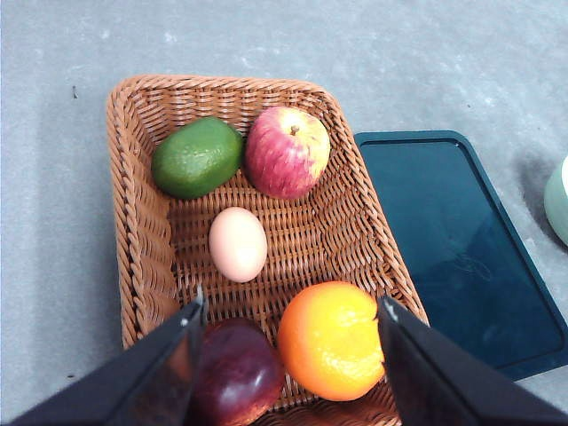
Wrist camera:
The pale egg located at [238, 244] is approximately 0.043 meters in width.
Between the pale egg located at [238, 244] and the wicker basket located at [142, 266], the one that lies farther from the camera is the pale egg.
